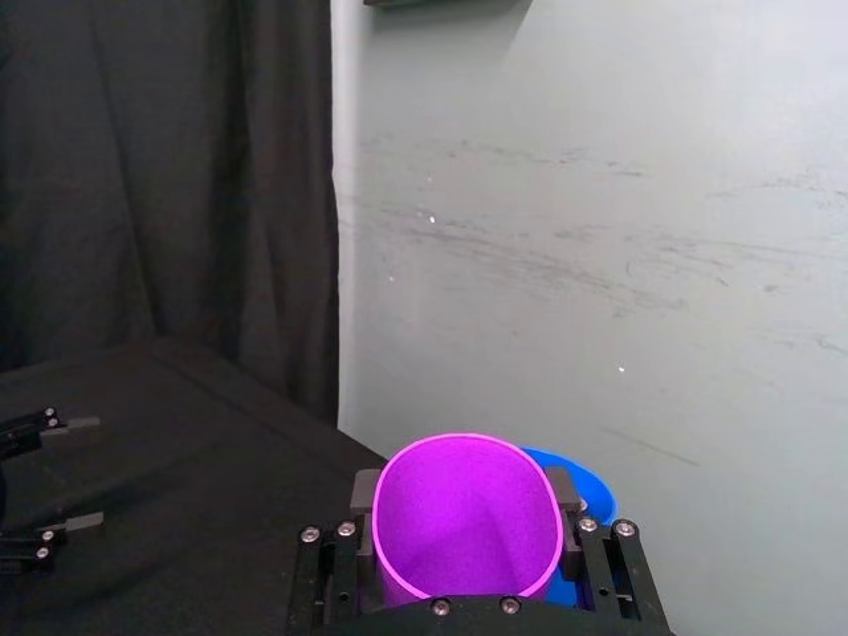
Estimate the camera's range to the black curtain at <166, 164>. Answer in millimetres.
Maybe 729 mm.
